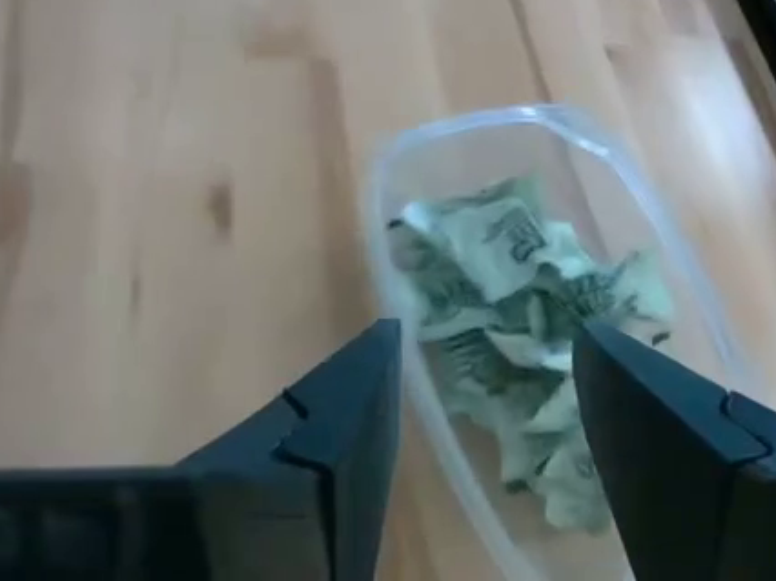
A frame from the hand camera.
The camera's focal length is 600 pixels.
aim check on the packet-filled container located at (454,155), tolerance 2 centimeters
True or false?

True.

